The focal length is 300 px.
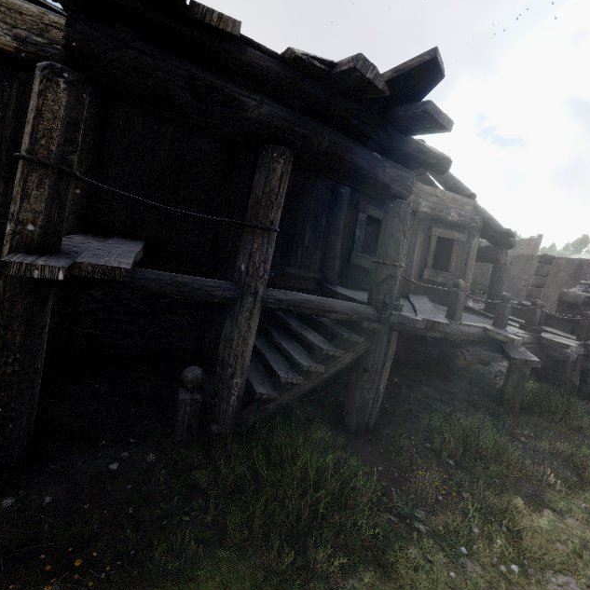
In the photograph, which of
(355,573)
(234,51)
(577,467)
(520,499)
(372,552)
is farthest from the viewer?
(577,467)

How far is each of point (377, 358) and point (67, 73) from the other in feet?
16.7

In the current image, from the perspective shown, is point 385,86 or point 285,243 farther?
point 285,243

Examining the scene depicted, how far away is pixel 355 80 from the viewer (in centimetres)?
318

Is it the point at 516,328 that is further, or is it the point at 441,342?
the point at 516,328

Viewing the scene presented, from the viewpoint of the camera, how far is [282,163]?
12.3ft

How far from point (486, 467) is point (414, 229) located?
544 centimetres

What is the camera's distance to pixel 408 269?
315 inches

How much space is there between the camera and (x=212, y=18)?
2.83 metres

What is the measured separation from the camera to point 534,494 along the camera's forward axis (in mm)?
4344

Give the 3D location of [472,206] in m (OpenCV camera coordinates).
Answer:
(5.07, -2.54, 8.55)

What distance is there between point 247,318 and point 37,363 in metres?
2.27

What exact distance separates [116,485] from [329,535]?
91.2 inches

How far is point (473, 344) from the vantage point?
624 cm

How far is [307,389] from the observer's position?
14.8 ft

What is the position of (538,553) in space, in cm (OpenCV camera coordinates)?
(255, 270, 312)

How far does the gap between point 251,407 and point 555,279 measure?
140 ft

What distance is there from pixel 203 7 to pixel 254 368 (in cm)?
444

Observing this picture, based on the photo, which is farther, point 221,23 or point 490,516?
point 490,516

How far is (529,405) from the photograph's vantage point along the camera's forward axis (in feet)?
24.4

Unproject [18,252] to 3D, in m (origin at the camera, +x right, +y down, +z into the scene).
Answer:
(-2.59, -0.40, 2.79)

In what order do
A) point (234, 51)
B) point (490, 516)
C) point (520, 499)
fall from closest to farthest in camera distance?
point (234, 51)
point (490, 516)
point (520, 499)

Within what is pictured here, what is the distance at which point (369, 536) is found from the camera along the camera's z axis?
293 centimetres
